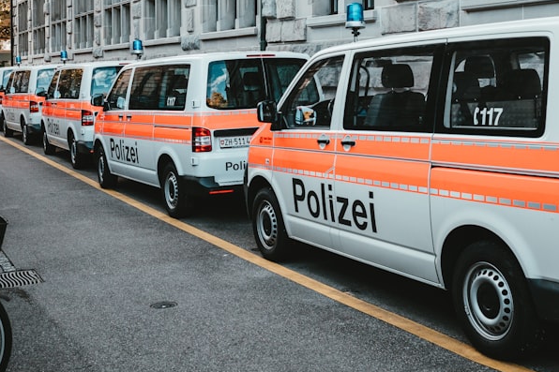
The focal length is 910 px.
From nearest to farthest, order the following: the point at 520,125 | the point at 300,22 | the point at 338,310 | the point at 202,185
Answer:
1. the point at 520,125
2. the point at 338,310
3. the point at 202,185
4. the point at 300,22

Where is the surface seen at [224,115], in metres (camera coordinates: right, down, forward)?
(-0.61, -0.78, 10.05)

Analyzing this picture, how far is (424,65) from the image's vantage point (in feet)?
19.5

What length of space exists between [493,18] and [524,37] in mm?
6227

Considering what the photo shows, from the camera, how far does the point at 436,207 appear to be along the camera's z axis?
5.64 metres

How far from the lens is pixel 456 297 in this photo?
5607mm

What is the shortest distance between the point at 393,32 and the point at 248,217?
3.87 m

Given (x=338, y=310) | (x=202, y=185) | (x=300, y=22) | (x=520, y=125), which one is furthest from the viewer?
(x=300, y=22)

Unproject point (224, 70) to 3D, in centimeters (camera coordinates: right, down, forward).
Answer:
(-61, -129, 1007)

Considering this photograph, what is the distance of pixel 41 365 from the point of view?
5.39 m

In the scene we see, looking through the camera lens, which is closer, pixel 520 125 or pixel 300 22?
pixel 520 125

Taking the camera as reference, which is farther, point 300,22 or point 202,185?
point 300,22

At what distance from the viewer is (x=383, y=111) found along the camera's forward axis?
20.8 feet

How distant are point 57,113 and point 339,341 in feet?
42.1

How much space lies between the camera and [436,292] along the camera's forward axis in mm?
7080

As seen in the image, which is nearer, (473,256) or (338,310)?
(473,256)

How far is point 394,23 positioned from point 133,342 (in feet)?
27.0

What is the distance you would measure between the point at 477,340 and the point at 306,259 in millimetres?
2983

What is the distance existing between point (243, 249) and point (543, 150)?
4378 millimetres

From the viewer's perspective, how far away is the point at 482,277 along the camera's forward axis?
5.36m

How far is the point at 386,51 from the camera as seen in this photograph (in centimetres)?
642

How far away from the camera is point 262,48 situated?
17118mm

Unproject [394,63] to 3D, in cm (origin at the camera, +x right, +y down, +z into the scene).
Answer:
(80, -86, 631)
